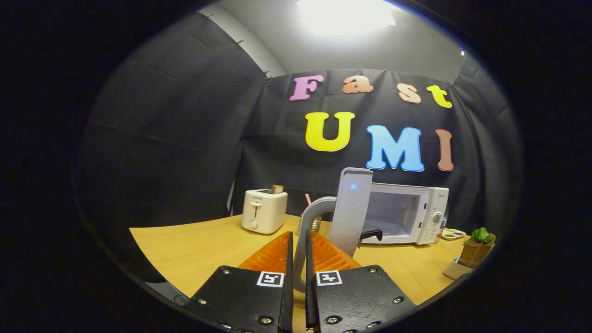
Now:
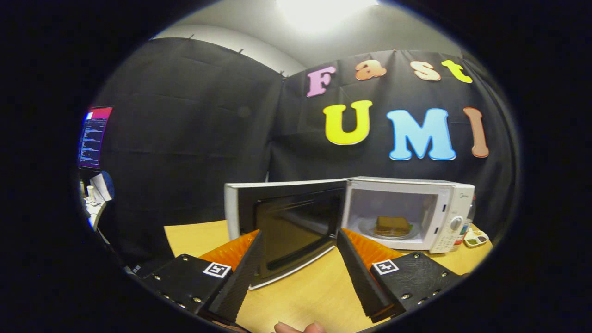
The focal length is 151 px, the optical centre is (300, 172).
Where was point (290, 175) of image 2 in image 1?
[261, 176]
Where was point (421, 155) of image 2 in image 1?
[394, 166]
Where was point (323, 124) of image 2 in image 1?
[304, 129]
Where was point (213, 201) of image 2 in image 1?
[174, 199]
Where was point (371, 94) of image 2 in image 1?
[354, 107]
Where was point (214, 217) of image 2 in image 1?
[181, 217]
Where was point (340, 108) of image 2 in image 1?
[323, 116]
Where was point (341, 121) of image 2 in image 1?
[322, 129]
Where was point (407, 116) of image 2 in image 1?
[385, 131]
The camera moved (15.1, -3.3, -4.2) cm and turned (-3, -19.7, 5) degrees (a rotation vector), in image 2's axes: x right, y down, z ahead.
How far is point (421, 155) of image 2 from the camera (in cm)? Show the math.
Same point in image 1: (394, 166)
Lens distortion: too large to triangulate
Depth ≈ 52.5 cm
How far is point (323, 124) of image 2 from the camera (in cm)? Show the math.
Same point in image 1: (304, 129)
Lens distortion: too large to triangulate
Depth ≈ 87.8 cm
